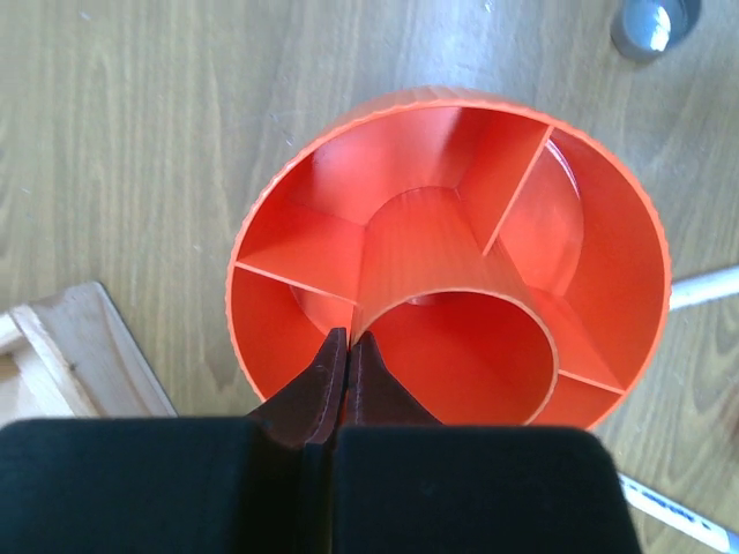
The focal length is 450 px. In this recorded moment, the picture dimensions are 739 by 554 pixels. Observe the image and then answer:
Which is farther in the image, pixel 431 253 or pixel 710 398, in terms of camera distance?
pixel 710 398

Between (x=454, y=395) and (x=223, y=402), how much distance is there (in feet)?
0.627

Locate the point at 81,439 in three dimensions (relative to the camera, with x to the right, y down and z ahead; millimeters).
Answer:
(-21, 11, 33)

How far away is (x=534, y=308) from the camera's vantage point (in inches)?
5.13

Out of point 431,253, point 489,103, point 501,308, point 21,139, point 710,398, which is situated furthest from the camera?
point 21,139

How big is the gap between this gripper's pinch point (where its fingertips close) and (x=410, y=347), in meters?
0.043

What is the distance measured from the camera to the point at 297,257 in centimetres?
15.8

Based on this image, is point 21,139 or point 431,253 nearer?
point 431,253

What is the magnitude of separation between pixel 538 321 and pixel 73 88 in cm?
30.0

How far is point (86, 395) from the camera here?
25.6 cm

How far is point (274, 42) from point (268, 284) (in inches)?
5.89

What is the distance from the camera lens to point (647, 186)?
0.743 ft

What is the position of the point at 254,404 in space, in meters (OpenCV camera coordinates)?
(-0.078, 0.081, 0.298)

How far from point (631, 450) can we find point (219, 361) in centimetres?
25.6

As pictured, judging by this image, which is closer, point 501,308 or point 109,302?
point 501,308

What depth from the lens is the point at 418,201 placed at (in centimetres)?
17.6

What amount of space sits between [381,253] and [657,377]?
188mm

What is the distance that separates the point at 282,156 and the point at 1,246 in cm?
21.5

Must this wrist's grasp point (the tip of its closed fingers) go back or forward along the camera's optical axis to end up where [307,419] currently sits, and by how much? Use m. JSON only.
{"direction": "back", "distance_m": 0.072}

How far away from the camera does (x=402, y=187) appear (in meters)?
0.186

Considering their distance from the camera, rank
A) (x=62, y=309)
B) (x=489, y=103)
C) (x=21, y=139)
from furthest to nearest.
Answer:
(x=21, y=139) > (x=62, y=309) > (x=489, y=103)

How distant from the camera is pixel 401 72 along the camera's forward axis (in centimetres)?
23.6

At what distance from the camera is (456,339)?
0.186m

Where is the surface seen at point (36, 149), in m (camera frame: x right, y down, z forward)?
(-0.215, -0.085, 0.286)

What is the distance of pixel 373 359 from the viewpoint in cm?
11.4

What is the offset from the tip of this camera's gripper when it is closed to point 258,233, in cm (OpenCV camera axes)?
(-3.2, -3.5, 0.2)

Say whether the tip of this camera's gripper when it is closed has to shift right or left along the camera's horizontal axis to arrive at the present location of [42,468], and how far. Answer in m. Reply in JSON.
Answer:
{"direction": "left", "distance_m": 0.017}
